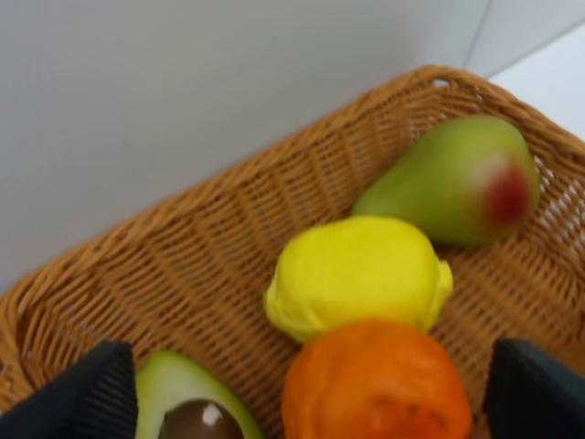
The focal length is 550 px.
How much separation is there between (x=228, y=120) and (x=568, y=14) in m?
0.319

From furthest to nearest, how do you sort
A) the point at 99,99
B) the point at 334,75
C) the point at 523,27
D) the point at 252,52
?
the point at 523,27, the point at 334,75, the point at 252,52, the point at 99,99

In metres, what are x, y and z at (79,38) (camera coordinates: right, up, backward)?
(-0.086, 0.071, -0.224)

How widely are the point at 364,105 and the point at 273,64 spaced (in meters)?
0.074

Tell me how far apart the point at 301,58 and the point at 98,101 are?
114 millimetres

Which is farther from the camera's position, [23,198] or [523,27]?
[523,27]

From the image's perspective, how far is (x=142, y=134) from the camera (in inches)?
10.98

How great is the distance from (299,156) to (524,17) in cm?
22.7

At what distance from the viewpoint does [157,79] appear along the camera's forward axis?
26.0 centimetres

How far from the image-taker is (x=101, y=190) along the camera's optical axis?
29.1 centimetres

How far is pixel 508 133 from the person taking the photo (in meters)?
0.307

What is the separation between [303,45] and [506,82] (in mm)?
221

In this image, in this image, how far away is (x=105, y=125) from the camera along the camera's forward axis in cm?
26.2

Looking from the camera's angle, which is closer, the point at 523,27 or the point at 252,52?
the point at 252,52

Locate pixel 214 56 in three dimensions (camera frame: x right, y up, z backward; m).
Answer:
(-0.038, 0.078, -0.270)

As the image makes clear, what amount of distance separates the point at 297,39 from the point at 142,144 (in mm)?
98

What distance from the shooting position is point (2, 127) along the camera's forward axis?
0.763ft

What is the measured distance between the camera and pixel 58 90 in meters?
0.235

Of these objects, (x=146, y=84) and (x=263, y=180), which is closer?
(x=146, y=84)

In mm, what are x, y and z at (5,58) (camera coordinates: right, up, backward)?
(-109, 60, -211)

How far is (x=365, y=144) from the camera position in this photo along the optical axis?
34.8 centimetres

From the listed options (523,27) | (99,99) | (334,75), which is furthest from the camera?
(523,27)

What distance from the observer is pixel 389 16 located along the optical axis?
0.326 meters
